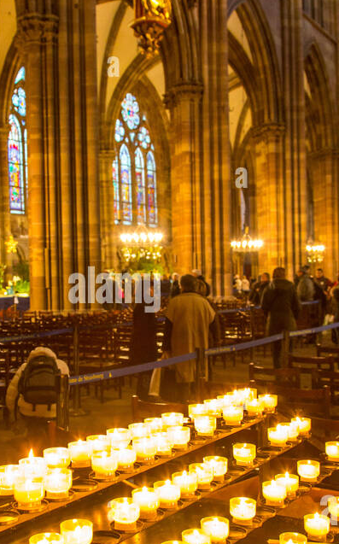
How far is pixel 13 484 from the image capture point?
8.00 ft

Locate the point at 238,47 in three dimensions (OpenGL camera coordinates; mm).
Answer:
(2264, 7462, -25085)

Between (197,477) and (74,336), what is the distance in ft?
20.3

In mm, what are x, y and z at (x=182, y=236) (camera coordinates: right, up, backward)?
(326, 948, -19786)

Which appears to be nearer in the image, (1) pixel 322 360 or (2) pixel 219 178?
(1) pixel 322 360

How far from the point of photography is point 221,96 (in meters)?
20.4

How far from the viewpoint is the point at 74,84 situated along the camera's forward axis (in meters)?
14.9

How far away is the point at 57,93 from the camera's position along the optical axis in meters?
14.8

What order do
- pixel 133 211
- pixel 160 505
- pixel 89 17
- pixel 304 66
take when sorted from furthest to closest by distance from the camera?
1. pixel 133 211
2. pixel 304 66
3. pixel 89 17
4. pixel 160 505

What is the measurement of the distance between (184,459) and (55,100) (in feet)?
39.6

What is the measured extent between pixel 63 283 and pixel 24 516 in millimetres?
12477

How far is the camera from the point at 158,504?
8.69 ft

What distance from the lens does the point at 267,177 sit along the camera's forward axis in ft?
81.0

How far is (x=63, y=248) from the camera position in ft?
47.8

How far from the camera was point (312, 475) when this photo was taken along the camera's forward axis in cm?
326

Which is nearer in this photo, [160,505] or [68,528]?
[68,528]

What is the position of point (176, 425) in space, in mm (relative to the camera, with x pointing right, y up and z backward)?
(32, -731, -3390)

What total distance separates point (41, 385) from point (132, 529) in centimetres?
265

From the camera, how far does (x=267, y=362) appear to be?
13.5 m

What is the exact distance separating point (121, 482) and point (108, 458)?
0.65ft

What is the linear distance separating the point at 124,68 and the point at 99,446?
99.1 ft

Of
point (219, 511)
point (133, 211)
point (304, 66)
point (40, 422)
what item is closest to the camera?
point (219, 511)

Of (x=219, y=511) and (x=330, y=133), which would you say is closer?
(x=219, y=511)
